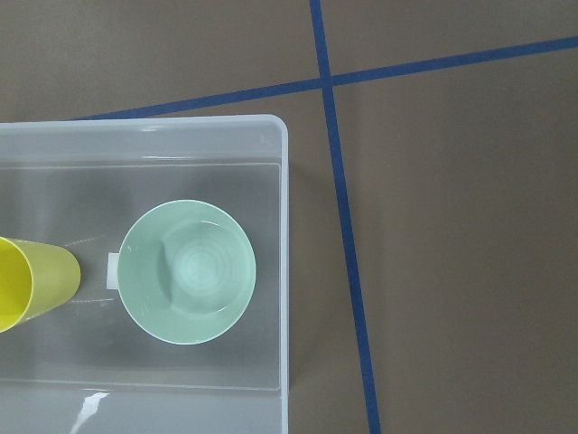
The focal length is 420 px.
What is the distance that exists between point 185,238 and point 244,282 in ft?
0.23

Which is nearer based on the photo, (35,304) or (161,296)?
(35,304)

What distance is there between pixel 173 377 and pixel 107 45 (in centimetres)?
33.0

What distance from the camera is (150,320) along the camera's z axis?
36.6 centimetres

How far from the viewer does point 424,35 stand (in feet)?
1.27

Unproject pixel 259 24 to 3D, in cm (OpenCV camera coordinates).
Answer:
(-2.9, -18.7, 40.5)

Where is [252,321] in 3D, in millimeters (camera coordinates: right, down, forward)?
(-34, 94, 387)

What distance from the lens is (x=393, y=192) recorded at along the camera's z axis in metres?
0.38

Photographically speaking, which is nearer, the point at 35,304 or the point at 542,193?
the point at 35,304

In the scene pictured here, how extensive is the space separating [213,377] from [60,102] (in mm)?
309

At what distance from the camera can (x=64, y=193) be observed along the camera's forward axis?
413 millimetres

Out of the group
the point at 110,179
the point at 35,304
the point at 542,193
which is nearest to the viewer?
the point at 35,304

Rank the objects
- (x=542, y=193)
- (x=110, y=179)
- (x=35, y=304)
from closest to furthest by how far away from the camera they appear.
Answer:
(x=35, y=304) → (x=542, y=193) → (x=110, y=179)

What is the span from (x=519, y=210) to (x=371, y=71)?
0.18m

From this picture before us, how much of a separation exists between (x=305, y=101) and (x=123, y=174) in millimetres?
190

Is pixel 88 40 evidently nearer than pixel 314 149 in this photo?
No

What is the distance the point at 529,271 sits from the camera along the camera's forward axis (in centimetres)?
36.7

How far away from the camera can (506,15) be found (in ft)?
1.25

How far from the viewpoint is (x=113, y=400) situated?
0.38 metres

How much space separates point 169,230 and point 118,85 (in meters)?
0.15

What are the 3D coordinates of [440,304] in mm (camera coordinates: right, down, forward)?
(134, 75, 373)

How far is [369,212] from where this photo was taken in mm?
383

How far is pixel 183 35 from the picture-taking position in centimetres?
41.2
